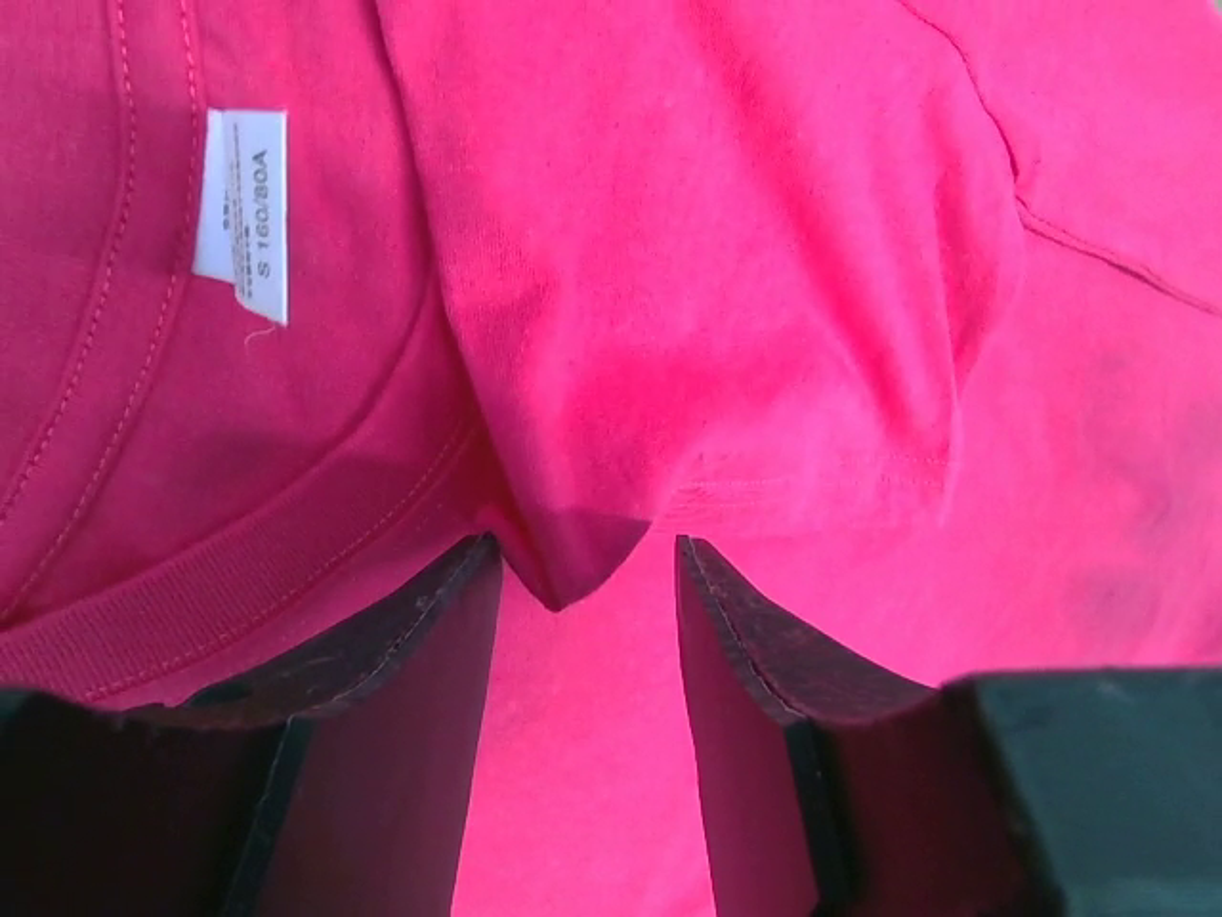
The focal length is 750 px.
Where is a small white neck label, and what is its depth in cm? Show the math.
Pixel: (243, 201)
Opposite edges: (240, 111), (240, 302)
Apparent size = 302 − 111 = 191 px
Actual size ≈ 2.4 cm
Depth = focal length × actual size ÷ apparent size = 750 × 2.4 ÷ 191 = 9.4 cm
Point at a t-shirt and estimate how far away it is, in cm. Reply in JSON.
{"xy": [837, 291], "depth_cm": 19.1}
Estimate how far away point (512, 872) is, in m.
0.193
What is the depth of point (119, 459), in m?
0.119
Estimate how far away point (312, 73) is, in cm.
11.9
